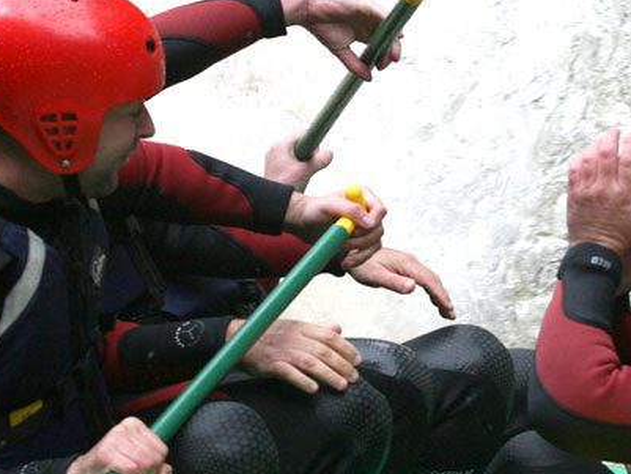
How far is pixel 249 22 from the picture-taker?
667cm

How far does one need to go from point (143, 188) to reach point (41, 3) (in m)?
1.29

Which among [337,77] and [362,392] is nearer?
[362,392]

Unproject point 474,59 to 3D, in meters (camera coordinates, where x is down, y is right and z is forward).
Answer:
(-0.58, 0.52, 10.95)

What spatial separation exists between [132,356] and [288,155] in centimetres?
142

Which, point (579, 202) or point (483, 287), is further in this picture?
point (483, 287)

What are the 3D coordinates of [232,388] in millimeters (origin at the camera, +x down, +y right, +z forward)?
(246, -136, 5476)

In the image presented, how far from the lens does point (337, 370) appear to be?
533 centimetres

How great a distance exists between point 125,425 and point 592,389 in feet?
2.13

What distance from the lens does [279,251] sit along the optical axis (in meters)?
6.19

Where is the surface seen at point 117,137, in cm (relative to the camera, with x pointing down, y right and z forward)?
(-14, -28, 474)

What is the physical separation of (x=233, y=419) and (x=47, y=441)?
0.28 meters

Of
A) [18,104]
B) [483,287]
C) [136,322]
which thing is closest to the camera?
[18,104]

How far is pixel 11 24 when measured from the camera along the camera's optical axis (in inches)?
183

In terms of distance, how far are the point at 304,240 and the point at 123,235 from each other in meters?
0.33

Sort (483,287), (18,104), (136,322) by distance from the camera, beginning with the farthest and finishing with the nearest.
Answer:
1. (483,287)
2. (136,322)
3. (18,104)

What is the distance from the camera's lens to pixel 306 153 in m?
6.86

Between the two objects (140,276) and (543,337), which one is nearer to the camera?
(543,337)

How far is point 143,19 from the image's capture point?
188 inches

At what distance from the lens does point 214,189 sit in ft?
19.7

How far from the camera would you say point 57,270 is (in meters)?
4.77

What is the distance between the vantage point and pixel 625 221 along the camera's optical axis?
4.71 m

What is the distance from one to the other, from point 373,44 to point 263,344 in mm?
1119
